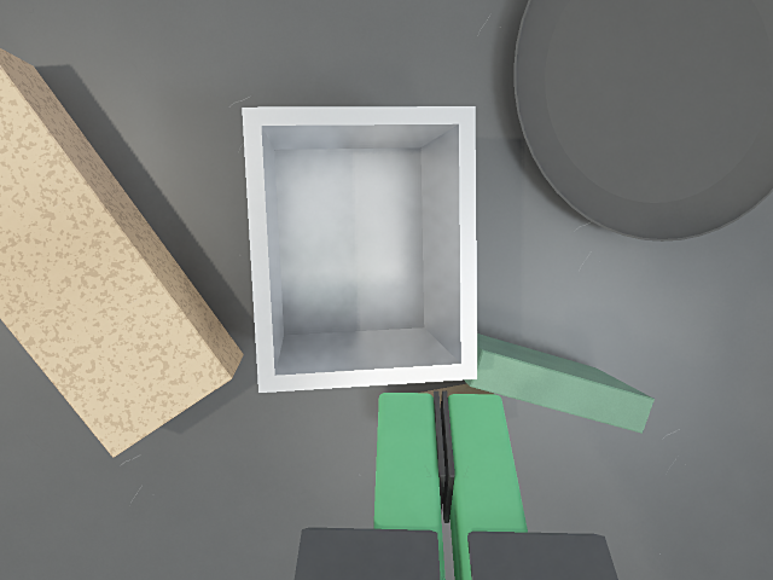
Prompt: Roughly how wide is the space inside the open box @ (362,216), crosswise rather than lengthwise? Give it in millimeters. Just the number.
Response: 84

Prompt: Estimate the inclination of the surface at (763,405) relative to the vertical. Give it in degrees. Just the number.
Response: 90

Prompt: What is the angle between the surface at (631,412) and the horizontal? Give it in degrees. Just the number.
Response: 0

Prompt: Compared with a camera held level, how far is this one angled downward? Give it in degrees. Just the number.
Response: 80

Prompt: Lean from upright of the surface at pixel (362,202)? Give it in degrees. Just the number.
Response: 90

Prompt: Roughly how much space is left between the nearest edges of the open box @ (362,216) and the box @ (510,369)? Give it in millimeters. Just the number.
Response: 9

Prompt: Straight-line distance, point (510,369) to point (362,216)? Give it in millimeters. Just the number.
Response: 120

